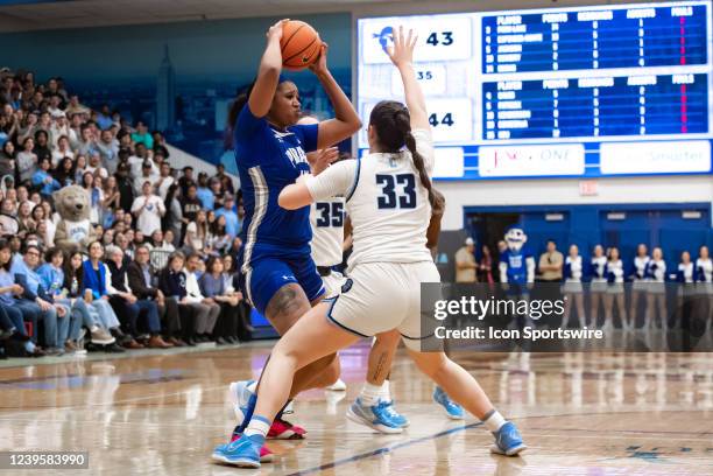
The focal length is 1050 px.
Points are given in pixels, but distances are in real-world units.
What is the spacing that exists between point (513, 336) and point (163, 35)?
1243 centimetres

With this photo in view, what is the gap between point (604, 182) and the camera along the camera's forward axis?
66.1ft

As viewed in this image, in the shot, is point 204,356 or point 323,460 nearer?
point 323,460

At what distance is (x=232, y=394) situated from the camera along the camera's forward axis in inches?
227

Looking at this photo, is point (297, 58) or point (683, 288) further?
point (683, 288)

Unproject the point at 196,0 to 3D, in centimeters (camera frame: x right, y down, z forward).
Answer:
(-322, -477, 2120)

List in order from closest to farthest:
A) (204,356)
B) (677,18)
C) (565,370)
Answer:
1. (565,370)
2. (204,356)
3. (677,18)

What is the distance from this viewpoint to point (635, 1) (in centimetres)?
1914

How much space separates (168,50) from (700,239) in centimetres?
1160

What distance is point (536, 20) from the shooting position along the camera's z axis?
19.4m

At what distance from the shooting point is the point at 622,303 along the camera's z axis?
19656 millimetres

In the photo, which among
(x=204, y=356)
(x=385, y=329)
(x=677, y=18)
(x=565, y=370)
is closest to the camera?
(x=385, y=329)

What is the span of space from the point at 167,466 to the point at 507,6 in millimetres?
16530

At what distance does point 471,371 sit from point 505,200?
10.3 m

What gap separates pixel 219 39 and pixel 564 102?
755 cm

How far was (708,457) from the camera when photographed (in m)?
5.11

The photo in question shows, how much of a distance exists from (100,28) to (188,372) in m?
14.1

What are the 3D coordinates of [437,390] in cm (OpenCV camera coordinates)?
(54, 101, 700)

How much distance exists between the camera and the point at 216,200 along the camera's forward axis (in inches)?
781

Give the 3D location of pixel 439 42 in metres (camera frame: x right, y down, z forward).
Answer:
(1.55, -3.64, 19.69)

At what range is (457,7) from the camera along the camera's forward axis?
2050 cm

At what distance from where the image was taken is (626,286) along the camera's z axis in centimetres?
1973

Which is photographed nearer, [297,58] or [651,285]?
[297,58]
